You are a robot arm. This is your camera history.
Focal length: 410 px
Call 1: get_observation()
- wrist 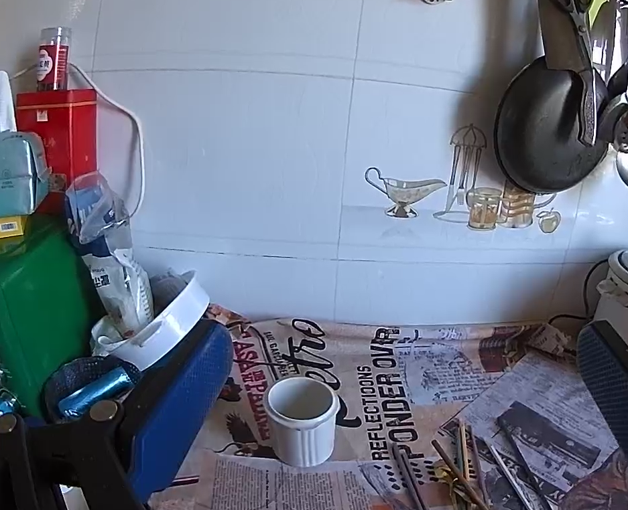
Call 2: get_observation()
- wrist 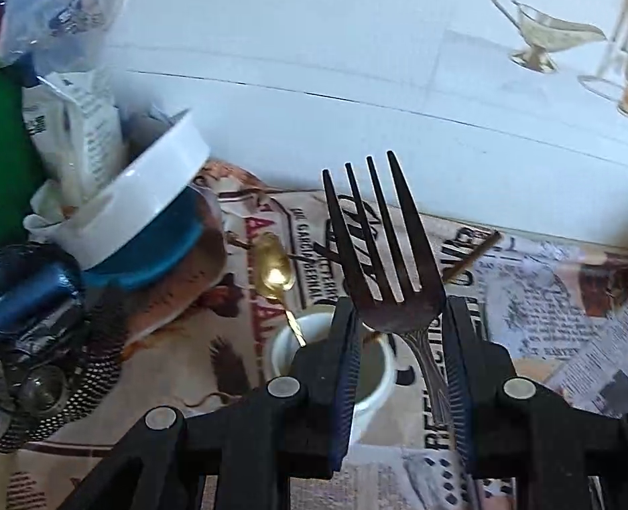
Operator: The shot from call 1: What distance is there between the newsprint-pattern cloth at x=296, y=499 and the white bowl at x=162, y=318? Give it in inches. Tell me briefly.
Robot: Around 11.0 inches, point to point.
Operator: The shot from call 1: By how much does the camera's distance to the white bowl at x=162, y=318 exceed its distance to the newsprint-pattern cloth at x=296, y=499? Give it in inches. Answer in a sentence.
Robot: It's 3.1 inches farther away.
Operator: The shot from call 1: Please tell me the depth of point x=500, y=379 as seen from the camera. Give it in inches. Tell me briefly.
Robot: Roughly 25.2 inches from the viewpoint.
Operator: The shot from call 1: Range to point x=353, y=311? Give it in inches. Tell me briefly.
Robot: About 28.4 inches from the camera.
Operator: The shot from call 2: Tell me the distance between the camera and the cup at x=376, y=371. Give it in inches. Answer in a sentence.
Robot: The depth is 11.1 inches.
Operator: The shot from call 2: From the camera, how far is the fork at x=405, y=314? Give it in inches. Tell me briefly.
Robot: Around 4.4 inches.
